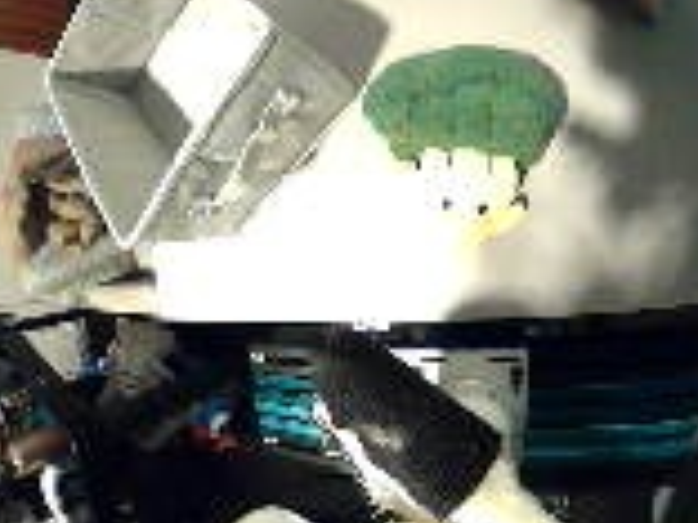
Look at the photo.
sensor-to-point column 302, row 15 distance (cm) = 34
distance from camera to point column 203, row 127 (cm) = 21
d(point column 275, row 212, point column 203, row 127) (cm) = 17
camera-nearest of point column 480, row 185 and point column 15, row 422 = point column 480, row 185
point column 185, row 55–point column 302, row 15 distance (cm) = 18
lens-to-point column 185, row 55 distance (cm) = 39
